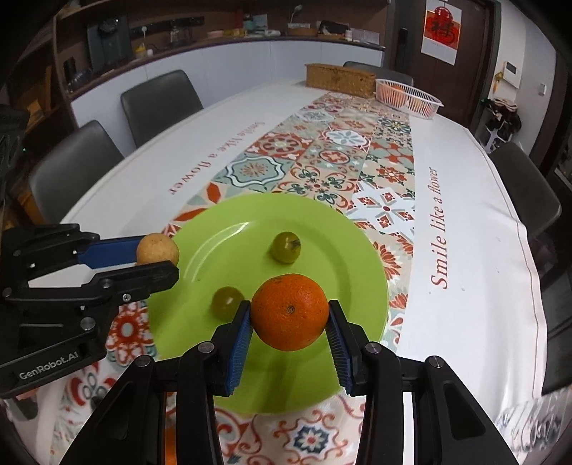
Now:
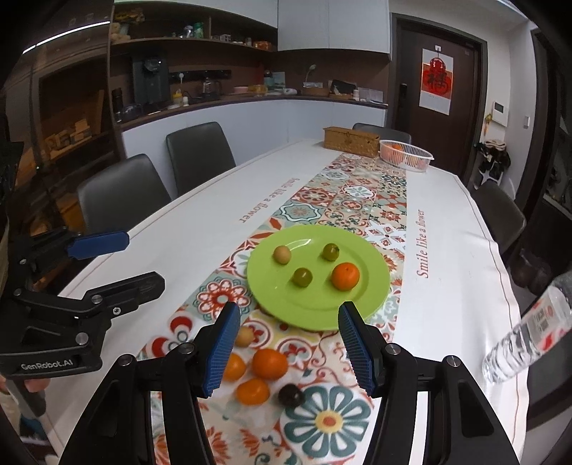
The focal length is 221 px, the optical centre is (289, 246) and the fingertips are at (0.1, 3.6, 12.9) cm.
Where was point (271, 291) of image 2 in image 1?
[183, 315]
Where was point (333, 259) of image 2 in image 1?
[289, 260]
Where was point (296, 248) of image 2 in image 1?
[226, 240]
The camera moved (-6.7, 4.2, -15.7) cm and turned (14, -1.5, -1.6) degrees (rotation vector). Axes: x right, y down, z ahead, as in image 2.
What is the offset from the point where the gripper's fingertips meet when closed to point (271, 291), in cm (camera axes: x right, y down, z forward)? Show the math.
In image 1: (183, 315)
Lens distortion: too large to triangulate
Depth: about 30.1 cm
Right of the camera = (x - centre x) * depth / focal length = (271 - 289) * 30.1 / 221 = -2.5 cm
Down from the camera = (y - centre y) * depth / focal length = (291 - 246) * 30.1 / 221 = 6.1 cm
From the fingertips = (right, down, depth) - fingertips = (-2.5, 6.1, 30.1) - (0.1, 3.6, 12.9) = (-2.6, 2.5, 17.2) cm
Between the fingers? no
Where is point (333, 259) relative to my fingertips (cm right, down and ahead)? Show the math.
In image 1: (289, 260)
Lens distortion: small
With the camera's turn undone = (289, 260) rotated by (-14, 1.5, 1.6) degrees = (294, 316)
Disparity in y = 316 - 259 = 57 px
Pixels from centre = 316 - 246 = 70 px
Depth = (focal length * move down - pixels from centre * move ahead) / disparity = (221 * 4.2 - 70 * (-15.7)) / 57 = (928.2 - (-1099)) / 57 = 2027.2 / 57 = 35.6 cm
Right of the camera = (x - centre x) * depth / focal length = (333 - 289) * 35.6 / 221 = 7.1 cm
Down from the camera = (y - centre y) * depth / focal length = (259 - 246) * 35.6 / 221 = 2.1 cm
From the fingertips = (right, down, depth) - fingertips = (7.1, 2.1, 35.6) - (0.1, 3.6, 12.9) = (7.0, -1.5, 22.7) cm
Between the fingers? no
